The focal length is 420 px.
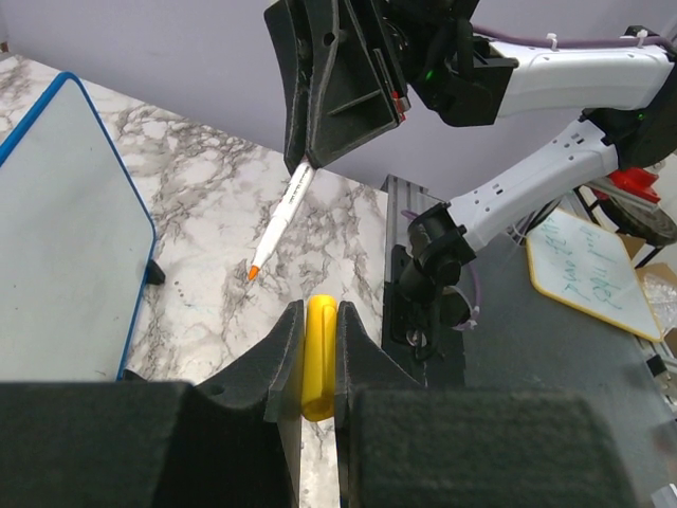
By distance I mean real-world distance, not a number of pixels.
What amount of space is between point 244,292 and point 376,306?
187mm

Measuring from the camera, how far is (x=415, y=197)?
84.4cm

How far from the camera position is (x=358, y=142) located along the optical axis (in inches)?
9.87

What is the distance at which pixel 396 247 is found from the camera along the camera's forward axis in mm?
703

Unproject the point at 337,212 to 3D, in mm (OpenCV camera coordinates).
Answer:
(-7, -82, 723)

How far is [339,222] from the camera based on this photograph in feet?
2.313

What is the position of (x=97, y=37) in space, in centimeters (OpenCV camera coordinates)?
(-43.1, -39.1, 72.4)

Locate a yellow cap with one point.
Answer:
[318,355]

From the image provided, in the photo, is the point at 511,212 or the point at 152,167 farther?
the point at 152,167

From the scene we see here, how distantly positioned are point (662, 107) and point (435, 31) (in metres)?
0.262

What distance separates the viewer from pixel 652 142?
43.7cm

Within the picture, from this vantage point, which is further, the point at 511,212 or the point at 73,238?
the point at 511,212

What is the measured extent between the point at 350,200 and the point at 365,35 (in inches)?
19.64

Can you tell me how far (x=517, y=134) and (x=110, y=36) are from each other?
752 millimetres

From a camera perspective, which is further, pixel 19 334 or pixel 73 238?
pixel 73 238

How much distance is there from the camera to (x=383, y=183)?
2.859 ft

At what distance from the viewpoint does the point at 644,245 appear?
5.441 feet

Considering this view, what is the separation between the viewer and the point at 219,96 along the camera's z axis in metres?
0.767
